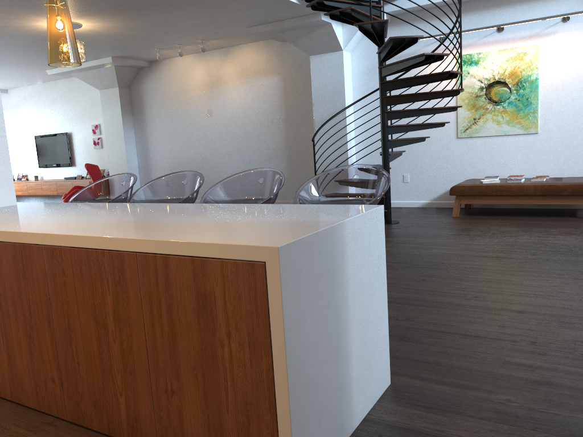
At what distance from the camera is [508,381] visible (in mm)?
2350

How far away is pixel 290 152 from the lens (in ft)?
30.0

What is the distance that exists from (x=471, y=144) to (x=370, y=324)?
607 cm

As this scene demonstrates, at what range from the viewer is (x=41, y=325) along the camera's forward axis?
2224mm

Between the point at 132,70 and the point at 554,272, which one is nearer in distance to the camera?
the point at 554,272

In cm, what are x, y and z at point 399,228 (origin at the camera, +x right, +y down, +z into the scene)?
(137, 13, 637)

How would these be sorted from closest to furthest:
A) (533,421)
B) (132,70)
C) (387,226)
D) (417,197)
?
(533,421) → (387,226) → (417,197) → (132,70)

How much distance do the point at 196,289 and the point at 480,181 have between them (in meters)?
6.05

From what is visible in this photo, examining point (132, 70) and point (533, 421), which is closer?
point (533, 421)

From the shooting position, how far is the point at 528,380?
2344mm

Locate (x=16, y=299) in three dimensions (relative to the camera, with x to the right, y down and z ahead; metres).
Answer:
(-1.25, 0.37, 2.29)

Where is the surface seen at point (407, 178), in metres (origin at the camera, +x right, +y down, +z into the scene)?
(1.87, -0.64, 8.11)

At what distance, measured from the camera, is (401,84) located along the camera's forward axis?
6335mm

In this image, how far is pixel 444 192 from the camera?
25.8 feet

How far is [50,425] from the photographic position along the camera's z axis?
2.23 m

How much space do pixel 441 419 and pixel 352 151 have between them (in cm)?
663

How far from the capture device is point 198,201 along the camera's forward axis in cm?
1042

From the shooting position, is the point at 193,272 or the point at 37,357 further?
the point at 37,357

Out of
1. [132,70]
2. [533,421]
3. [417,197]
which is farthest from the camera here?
[132,70]

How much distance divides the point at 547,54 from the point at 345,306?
21.1ft

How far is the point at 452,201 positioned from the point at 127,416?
668 centimetres

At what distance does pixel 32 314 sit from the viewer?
225cm

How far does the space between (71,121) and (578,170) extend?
1065cm
